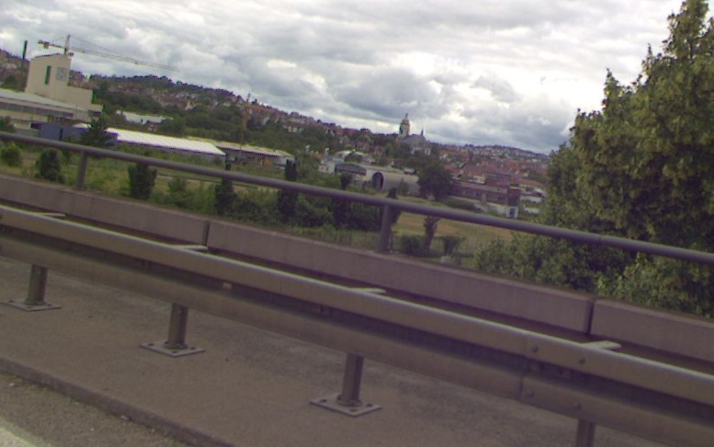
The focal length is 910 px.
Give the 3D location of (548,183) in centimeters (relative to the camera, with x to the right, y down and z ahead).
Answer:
(486, -98, 2252)

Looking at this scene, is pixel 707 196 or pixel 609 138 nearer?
pixel 609 138

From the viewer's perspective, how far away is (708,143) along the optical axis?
760 cm

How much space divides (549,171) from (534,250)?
131 inches

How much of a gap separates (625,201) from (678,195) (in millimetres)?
668

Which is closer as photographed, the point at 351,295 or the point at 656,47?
the point at 351,295

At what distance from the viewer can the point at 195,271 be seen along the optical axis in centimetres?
509

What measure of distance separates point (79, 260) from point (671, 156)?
5.44 metres

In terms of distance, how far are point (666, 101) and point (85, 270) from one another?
4.97m

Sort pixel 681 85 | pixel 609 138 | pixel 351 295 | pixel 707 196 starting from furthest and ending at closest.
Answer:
pixel 707 196 → pixel 609 138 → pixel 681 85 → pixel 351 295

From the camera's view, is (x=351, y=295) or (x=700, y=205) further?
(x=700, y=205)

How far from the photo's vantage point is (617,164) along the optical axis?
842cm

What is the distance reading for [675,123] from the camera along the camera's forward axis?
7.56m

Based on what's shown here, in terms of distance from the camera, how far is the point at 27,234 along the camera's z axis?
19.8ft

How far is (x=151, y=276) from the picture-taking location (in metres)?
5.32

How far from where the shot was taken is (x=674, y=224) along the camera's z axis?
8.66 meters

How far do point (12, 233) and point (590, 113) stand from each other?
209 inches

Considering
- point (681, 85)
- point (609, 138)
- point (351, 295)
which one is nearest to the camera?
point (351, 295)

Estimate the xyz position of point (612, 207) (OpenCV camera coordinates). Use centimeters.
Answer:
(263, -16, 906)

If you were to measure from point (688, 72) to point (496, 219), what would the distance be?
343cm

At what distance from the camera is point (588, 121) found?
8.69 metres

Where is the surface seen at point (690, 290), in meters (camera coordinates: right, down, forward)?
(3.13, 0.60, 8.24)

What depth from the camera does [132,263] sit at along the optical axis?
550 centimetres
